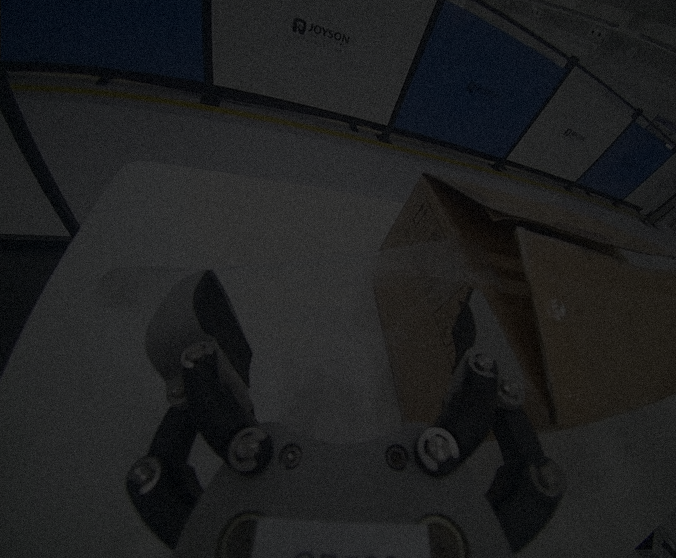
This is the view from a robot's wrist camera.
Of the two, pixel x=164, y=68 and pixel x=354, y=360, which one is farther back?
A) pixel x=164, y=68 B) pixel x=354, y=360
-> A
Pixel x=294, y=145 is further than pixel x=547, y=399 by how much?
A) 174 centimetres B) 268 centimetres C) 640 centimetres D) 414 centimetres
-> A
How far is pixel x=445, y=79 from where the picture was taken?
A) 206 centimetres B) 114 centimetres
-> A
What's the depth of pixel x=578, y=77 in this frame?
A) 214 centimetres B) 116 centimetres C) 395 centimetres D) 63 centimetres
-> A
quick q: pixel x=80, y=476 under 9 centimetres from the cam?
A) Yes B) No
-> B
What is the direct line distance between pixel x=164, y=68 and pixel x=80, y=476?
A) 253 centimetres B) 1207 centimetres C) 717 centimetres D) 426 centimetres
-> A
